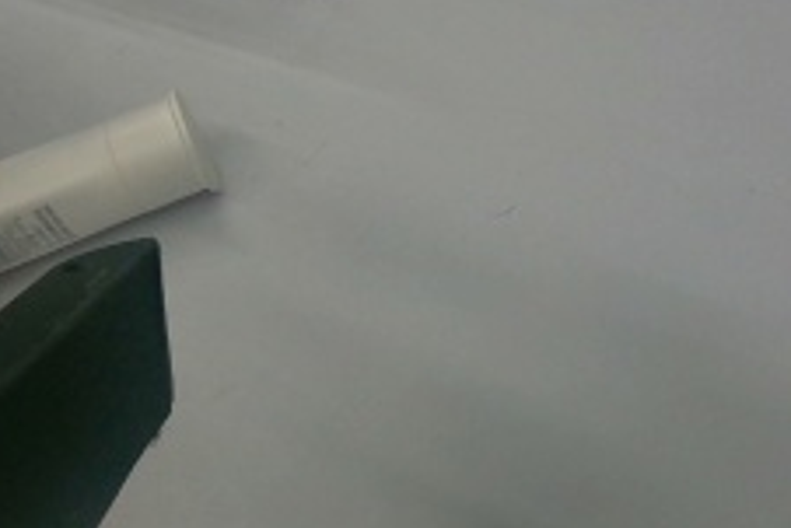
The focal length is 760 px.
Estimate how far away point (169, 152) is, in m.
0.182
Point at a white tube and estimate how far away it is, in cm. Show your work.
Pixel: (50, 197)
Endpoints: (36, 150), (71, 242)
Size in pixels = √((71 - 36)² + (242 - 150)²) = 98 px
Physical size ≈ 2.3 cm
Depth = focal length · physical size / size in pixels = 760 · 2.3 / 98 = 17.8 cm
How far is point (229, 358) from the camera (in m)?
0.170
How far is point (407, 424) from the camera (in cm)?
15.7
